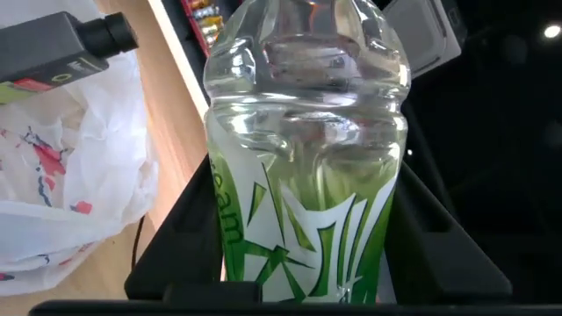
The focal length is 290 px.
Tell me if the surface at (541, 16) is farther away than the surface at (435, 147).

No.

The surface at (531, 199): how much farther than the surface at (72, 120)?

240 cm.

Length of the straight line joining the surface at (72, 120) and the surface at (491, 161)?

344 cm.

The surface at (491, 161) is how far from the camera?

285 cm.

Next, the distance between the surface at (541, 16) and the surface at (481, 238).

217 cm.

distance camera the surface at (481, 238)

311 cm.

Find the depth of the surface at (477, 155).

292 cm.

Compute the norm of the vector from the surface at (435, 147) to the surface at (477, 155).

40 cm.

